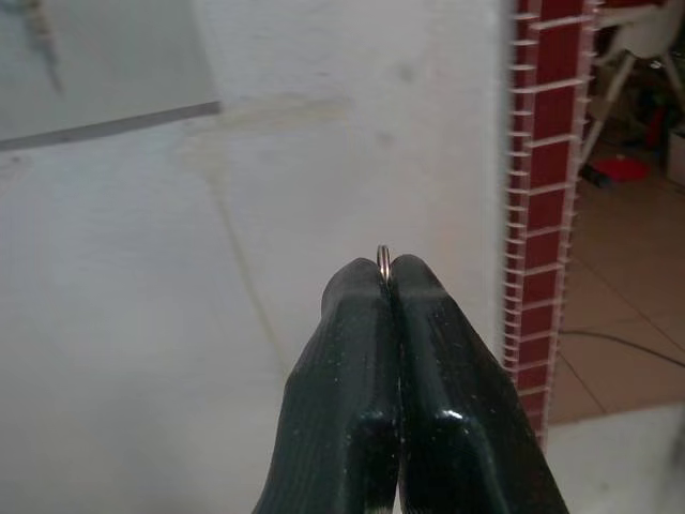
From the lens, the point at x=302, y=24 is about 38.0 centimeters away.
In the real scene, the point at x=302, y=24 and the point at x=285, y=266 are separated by 24.9 centimeters, point to point.
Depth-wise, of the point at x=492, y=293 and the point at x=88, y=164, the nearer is the point at x=88, y=164.
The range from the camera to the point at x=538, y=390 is 58.8 centimeters.
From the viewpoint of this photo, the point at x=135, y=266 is 48.4 centimeters away.
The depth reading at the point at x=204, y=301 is 51.4 centimeters.
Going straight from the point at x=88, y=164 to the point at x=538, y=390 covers 60.7 centimeters.
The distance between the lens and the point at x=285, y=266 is 49.9 centimeters.
